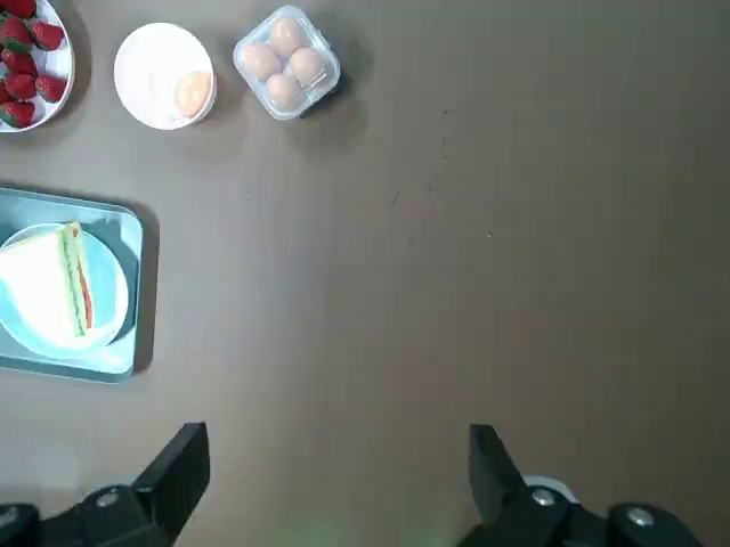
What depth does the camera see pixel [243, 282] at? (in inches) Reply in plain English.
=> Along the camera's viewing axis, pixel [243, 282] is 23.7 inches out.
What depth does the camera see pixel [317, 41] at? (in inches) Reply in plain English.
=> Along the camera's viewing axis, pixel [317, 41] is 19.6 inches out.
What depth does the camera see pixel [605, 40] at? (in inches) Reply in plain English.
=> Along the camera's viewing axis, pixel [605, 40] is 21.3 inches out.
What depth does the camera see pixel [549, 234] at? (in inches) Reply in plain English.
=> Along the camera's viewing axis, pixel [549, 234] is 23.0 inches out.
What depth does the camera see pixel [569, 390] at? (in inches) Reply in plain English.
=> Along the camera's viewing axis, pixel [569, 390] is 24.3 inches out.
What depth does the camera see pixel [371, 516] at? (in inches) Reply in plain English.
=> Along the camera's viewing axis, pixel [371, 516] is 25.9 inches out.
